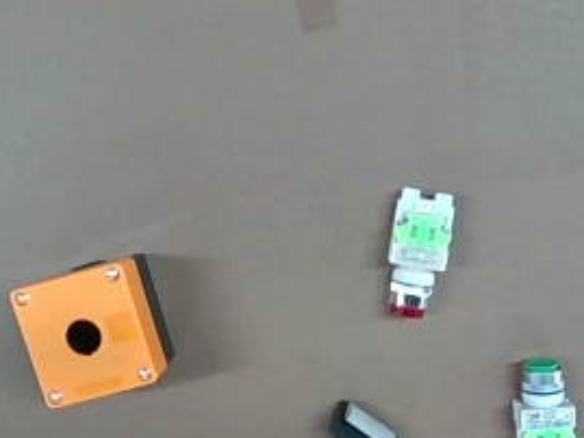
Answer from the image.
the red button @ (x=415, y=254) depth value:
53.7 cm
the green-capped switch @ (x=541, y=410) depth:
54.0 cm
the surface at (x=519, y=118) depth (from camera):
55.3 cm
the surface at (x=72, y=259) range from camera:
57.4 cm
